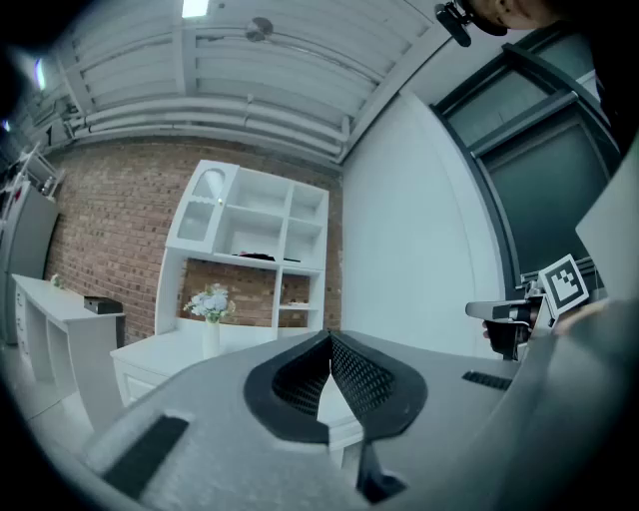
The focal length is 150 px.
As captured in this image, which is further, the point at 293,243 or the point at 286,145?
the point at 286,145

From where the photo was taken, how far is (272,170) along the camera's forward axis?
1.338 m

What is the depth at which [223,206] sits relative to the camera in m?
0.796

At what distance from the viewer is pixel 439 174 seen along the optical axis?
2.024 feet

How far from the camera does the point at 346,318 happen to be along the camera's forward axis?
47.09 inches

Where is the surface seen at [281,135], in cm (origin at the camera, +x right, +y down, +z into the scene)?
(-41.1, -118.9, 123.2)

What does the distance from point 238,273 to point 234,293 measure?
0.492 feet

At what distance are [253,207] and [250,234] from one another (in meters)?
0.233

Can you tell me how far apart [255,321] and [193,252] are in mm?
637

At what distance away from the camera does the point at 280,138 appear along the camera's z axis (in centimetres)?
126.1

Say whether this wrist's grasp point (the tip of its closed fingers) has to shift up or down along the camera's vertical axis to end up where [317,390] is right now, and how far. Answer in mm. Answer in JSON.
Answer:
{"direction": "down", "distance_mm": 39}

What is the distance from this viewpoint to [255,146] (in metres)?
1.325

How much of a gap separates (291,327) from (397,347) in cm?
113.8

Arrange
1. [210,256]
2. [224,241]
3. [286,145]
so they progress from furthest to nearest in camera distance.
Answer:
[286,145] → [224,241] → [210,256]

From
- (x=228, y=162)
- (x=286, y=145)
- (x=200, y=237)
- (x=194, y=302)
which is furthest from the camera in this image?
(x=286, y=145)

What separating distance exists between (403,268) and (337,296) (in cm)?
68.1

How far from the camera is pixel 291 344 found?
8.5cm

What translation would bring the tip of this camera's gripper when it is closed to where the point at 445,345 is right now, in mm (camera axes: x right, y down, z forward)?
(523, 338, 376)

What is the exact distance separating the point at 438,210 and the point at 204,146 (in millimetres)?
2045

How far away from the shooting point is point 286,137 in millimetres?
1258

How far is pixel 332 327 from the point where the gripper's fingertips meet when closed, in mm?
1258

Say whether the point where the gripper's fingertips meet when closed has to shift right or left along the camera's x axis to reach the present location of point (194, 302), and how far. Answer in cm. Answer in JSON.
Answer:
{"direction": "left", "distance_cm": 54.1}

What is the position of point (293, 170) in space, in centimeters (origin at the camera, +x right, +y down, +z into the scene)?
(-30.9, -88.9, 143.4)

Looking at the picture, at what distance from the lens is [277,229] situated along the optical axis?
1123 mm

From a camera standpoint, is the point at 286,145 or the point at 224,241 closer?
the point at 224,241

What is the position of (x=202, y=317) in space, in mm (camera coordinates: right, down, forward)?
(-856, 445, 860)

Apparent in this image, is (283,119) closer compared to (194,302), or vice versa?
(194,302)
